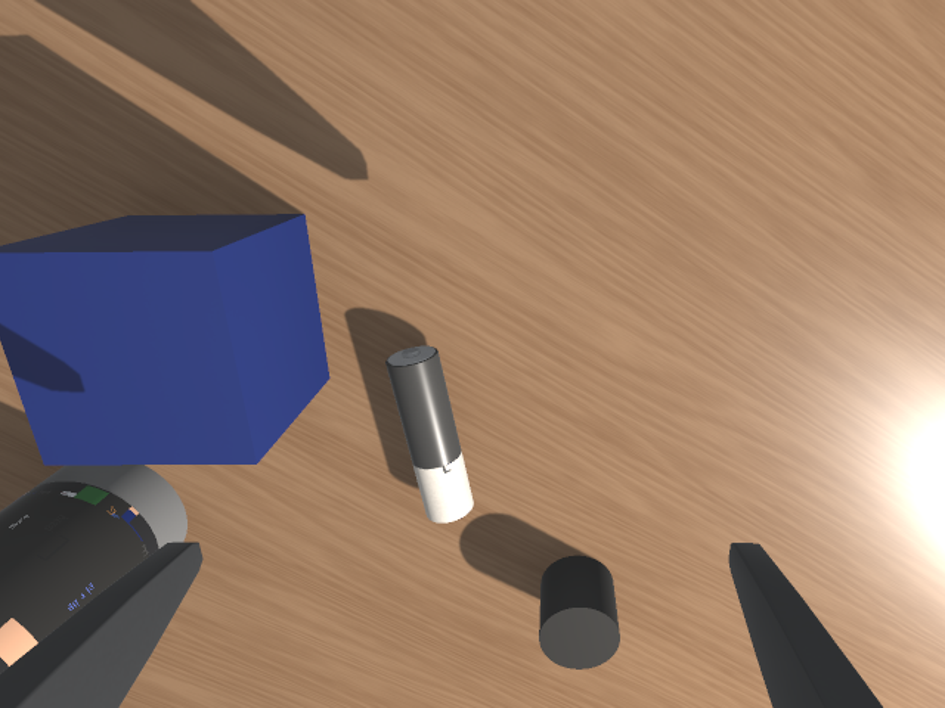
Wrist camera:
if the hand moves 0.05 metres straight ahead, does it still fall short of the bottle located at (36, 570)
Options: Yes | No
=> No
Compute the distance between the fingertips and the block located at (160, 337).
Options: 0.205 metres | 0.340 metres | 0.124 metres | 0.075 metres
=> 0.075 metres
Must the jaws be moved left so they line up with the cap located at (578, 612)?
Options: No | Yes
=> No
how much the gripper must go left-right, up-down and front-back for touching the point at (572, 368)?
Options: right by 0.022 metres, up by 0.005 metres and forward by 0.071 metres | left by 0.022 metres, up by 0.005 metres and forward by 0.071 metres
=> right by 0.022 metres, up by 0.005 metres and forward by 0.071 metres
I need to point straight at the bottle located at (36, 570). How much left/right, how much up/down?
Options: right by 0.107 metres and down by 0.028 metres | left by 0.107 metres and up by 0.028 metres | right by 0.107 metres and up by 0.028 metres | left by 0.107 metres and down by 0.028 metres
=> left by 0.107 metres and down by 0.028 metres
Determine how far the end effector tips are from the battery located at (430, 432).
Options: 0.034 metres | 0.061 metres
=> 0.061 metres
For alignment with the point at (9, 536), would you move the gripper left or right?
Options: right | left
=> left
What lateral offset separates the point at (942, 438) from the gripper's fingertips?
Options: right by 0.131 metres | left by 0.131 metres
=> right by 0.131 metres
